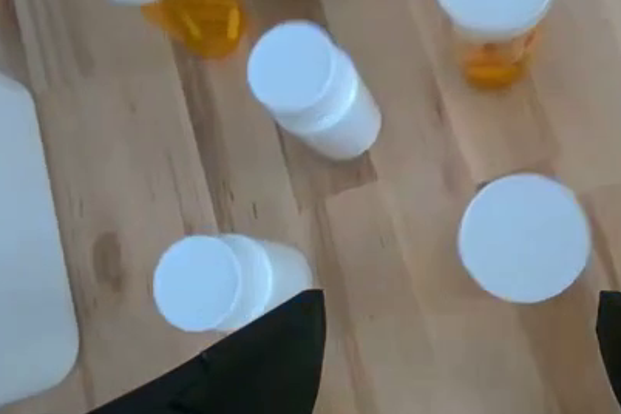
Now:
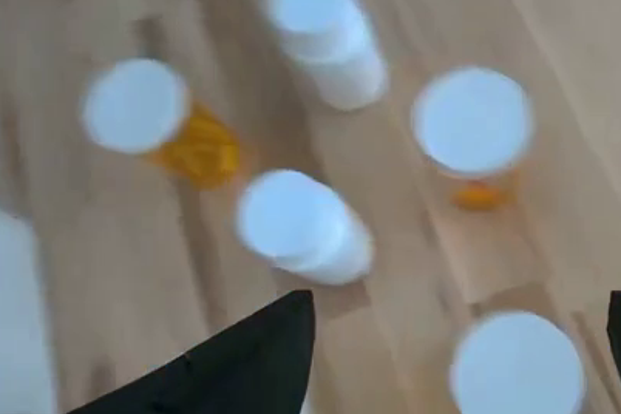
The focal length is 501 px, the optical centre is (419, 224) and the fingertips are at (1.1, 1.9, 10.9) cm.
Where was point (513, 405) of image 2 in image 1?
[519, 263]
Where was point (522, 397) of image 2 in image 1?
[528, 256]
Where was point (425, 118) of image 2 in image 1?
out of view
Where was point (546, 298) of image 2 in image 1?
[552, 173]
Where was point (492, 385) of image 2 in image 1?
[499, 244]
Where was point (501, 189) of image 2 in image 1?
[515, 58]
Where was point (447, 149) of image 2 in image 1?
[463, 3]
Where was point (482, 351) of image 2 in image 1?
[492, 211]
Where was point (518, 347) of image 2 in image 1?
[526, 213]
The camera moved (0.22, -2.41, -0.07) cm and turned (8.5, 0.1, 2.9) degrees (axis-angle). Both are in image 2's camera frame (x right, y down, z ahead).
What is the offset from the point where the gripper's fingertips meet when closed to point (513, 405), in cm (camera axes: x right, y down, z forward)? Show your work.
Match in image 1: (519, 263)
Lens distortion: small
Corrected for the turn = (519, 263) rotated by (-8.5, -0.1, -2.9) degrees = (524, 334)
Disparity in y = 334 - 405 = -71 px
Pixels from centre = 334 - 224 = 110 px
Depth = (focal length * move down - pixels from centre * move ahead) / disparity = (501 * (-2.41) - 110 * (-0.07)) / (-71) = (-1207.41 - (-7.7)) / (-71) = -1199.71 / (-71) = 16.9 cm
Right of the camera = (x - centre x) * depth / focal length = (513 - 419) * 16.9 / 501 = 3.2 cm
Down from the camera = (y - centre y) * depth / focal length = (405 - 224) * 16.9 / 501 = 6.1 cm
Offset = (right, down, depth) - fingertips = (3.2, 6.1, 16.9) - (1.1, 1.9, 10.9) = (2.1, 4.2, 6.0) cm
Between the fingers? no
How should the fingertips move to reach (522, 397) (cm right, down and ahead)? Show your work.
Match in image 1: (528, 256)
Lens distortion: small
Corrected for the turn = (528, 256) rotated by (-8.5, -0.1, -2.9) degrees = (533, 326)
Disparity in y = 326 - 397 = -71 px
Pixels from centre = 326 - 224 = 102 px
Depth = (focal length * move down - pixels from centre * move ahead) / disparity = (501 * (-2.41) - 102 * (-0.07)) / (-71) = (-1207.41 - (-7.14)) / (-71) = -1200.27 / (-71) = 16.9 cm
Right of the camera = (x - centre x) * depth / focal length = (522 - 419) * 16.9 / 501 = 3.5 cm
Down from the camera = (y - centre y) * depth / focal length = (397 - 224) * 16.9 / 501 = 5.8 cm
Offset = (right, down, depth) - fingertips = (3.5, 5.8, 16.9) - (1.1, 1.9, 10.9) = (2.4, 3.9, 6.0) cm
Between the fingers? no
